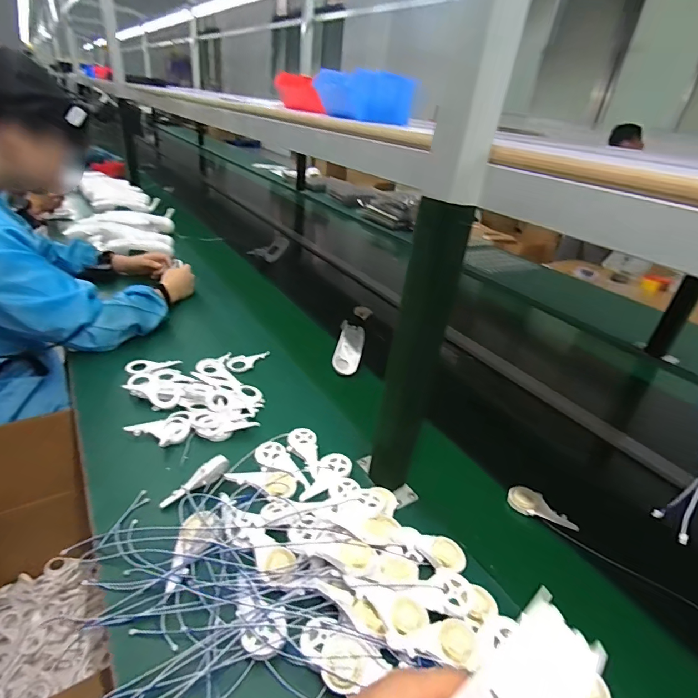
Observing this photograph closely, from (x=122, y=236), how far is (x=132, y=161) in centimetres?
109.8

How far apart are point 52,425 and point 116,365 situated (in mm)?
167

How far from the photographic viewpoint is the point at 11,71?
0.780 meters

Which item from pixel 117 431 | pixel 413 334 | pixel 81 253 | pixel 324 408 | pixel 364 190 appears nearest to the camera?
pixel 413 334

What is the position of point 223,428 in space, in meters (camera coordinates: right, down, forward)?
(-0.199, 0.125, 0.651)

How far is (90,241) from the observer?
1.195m

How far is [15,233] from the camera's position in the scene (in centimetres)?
73.5

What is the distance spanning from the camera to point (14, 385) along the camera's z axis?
87.3cm

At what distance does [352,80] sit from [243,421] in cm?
55.5

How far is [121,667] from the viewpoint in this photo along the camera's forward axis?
0.383 m

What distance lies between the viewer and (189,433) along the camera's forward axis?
0.636m

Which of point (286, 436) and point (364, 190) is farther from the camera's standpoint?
point (364, 190)

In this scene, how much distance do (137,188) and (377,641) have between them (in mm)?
2326

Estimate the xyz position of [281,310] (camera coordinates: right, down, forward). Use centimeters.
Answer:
(-22.5, -12.8, 136.2)

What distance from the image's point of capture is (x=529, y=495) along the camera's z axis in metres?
0.601

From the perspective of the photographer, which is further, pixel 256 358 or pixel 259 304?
pixel 259 304

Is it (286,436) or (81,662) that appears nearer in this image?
(286,436)

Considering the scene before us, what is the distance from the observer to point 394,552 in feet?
1.595

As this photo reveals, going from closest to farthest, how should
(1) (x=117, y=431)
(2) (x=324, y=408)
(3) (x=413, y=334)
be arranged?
(3) (x=413, y=334) → (2) (x=324, y=408) → (1) (x=117, y=431)

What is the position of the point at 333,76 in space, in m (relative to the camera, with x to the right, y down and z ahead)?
(-0.024, -0.420, 0.635)

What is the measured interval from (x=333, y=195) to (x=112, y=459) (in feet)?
6.778

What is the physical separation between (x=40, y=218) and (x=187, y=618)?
1628mm

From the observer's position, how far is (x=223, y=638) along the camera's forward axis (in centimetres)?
39.8
